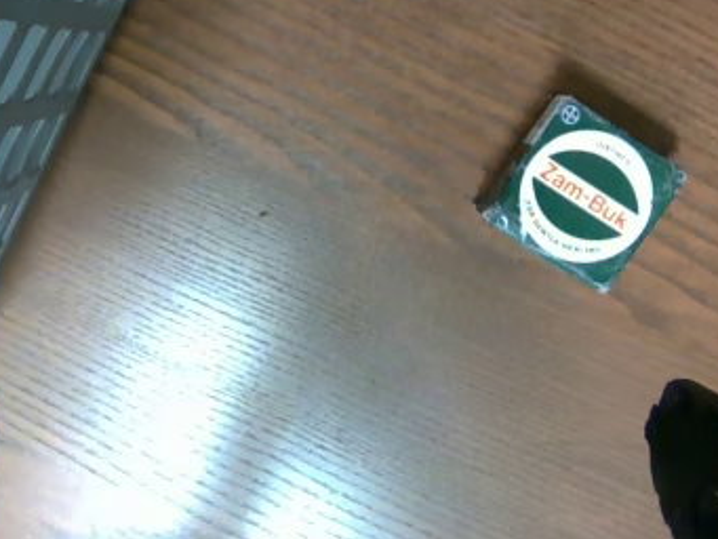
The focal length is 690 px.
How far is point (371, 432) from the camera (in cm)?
33.2
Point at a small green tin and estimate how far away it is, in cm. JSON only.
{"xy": [582, 196], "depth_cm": 28.6}
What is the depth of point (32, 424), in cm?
34.3
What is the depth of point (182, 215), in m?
0.33
